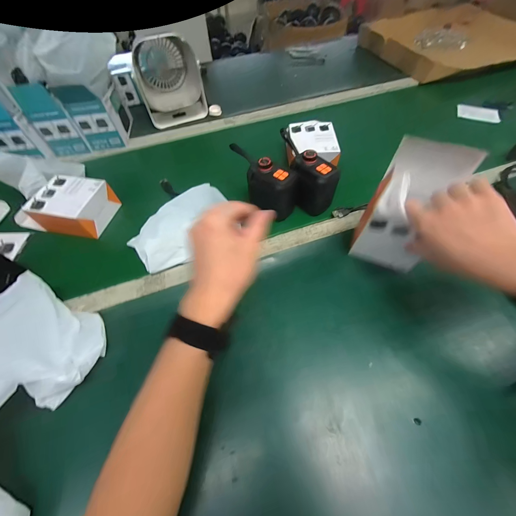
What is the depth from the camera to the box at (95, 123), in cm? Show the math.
Edge pixels: (49, 89), (127, 144)
True span across the view ≈ 23.3 cm
Span in the image = √((127 − 49)² + (144 − 89)²) = 95 px
Focal length ≈ 240 px
Depth = focal length × true span ÷ span in the image = 240 × 23.3 ÷ 95 = 58.9 cm
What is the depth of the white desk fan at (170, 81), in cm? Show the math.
Edge pixels: (156, 34), (181, 125)
True span across the view ≈ 24.7 cm
Span in the image = √((181 − 156)² + (125 − 34)²) = 94 px
Depth = focal length × true span ÷ span in the image = 240 × 24.7 ÷ 94 = 63.1 cm
